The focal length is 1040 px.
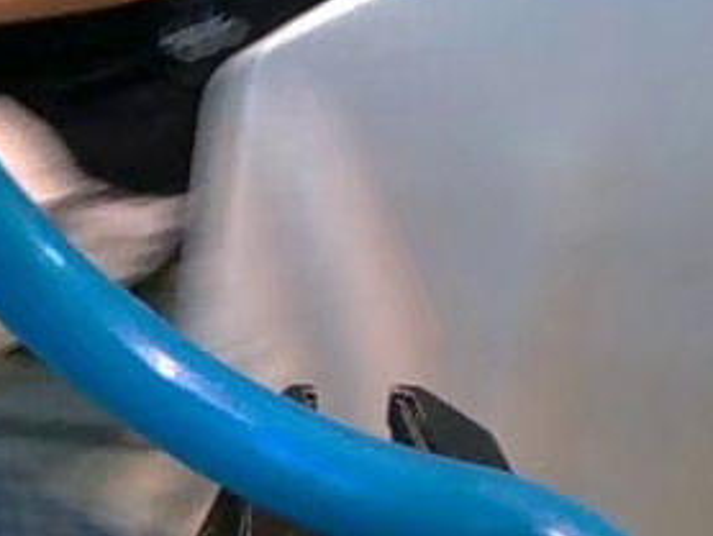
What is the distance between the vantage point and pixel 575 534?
0.185 feet

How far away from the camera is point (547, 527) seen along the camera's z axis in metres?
0.056

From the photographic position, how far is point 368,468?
0.187ft

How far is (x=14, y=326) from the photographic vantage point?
5.5cm

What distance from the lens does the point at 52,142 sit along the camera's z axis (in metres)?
0.668

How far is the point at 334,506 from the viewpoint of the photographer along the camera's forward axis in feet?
0.185

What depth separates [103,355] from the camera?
0.183 feet
